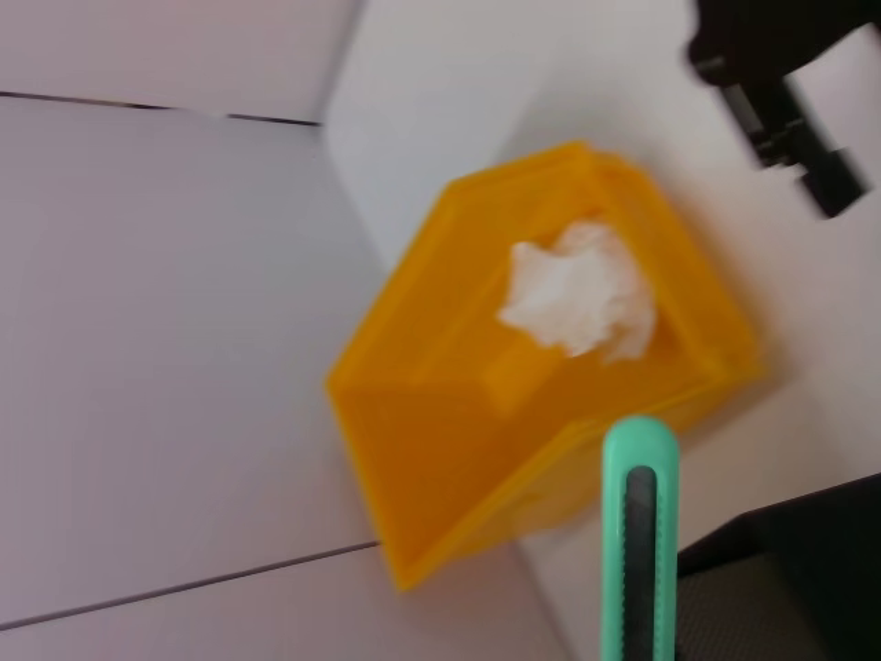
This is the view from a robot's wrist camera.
Tell me the distance from the viewpoint to the holder. Use inches.

11.0 in.

width check, the bin vs 2.8 in: is it wider
Reply YES or NO.

YES.

Looking at this picture, how long is the bin, in inches?

9.2 in.

distance from camera to the bin, in inches?

20.8 in.

